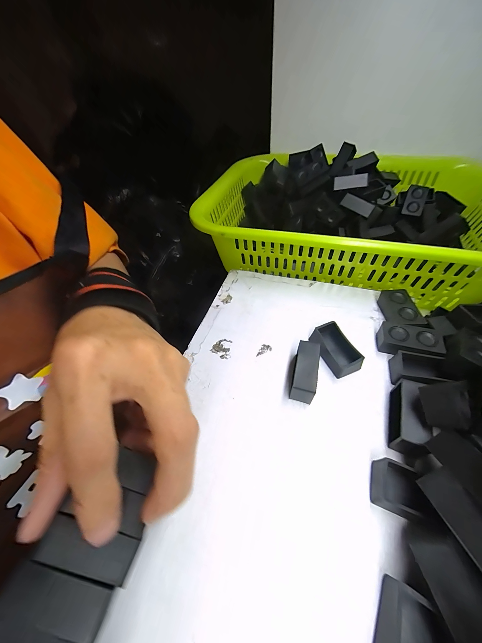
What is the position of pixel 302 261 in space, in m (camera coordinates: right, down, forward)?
(0.068, -0.067, 0.251)

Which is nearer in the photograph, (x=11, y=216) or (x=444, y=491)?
(x=444, y=491)

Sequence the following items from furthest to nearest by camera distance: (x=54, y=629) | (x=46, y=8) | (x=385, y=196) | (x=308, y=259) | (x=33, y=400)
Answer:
(x=46, y=8), (x=385, y=196), (x=308, y=259), (x=33, y=400), (x=54, y=629)

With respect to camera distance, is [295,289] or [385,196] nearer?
[295,289]

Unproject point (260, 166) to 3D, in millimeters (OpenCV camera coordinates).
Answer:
(34, -268, 390)

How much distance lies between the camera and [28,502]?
185 millimetres

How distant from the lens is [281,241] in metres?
0.22

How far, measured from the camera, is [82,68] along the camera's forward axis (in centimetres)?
89.8

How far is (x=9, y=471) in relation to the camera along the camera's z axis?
0.17 meters

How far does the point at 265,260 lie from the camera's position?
0.873 ft

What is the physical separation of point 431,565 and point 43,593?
0.516 feet

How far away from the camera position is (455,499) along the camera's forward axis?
101 mm

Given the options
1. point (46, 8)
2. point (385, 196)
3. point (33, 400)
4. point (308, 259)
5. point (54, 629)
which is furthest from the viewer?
point (46, 8)

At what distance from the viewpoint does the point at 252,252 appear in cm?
26.0

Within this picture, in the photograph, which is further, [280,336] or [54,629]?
[280,336]

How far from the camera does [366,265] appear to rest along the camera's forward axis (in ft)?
0.76

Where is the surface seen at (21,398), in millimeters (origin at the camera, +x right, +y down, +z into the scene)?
(-157, 55, 161)

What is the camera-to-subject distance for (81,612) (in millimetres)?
89

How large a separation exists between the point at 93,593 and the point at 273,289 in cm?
23.6

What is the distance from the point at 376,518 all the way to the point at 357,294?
0.615 feet

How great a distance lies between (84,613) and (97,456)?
6.3cm

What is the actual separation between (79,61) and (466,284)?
1.46 meters

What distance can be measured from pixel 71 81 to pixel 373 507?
1.58 meters
